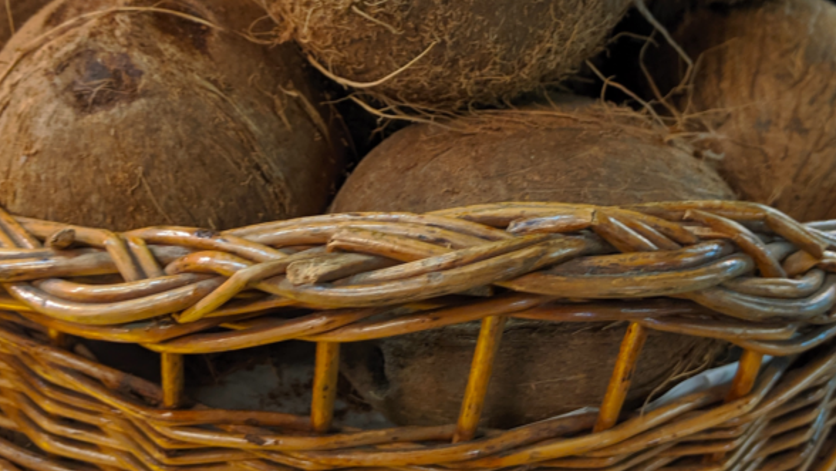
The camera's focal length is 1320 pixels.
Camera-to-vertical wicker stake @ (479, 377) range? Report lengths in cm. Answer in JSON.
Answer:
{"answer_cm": 34.0}
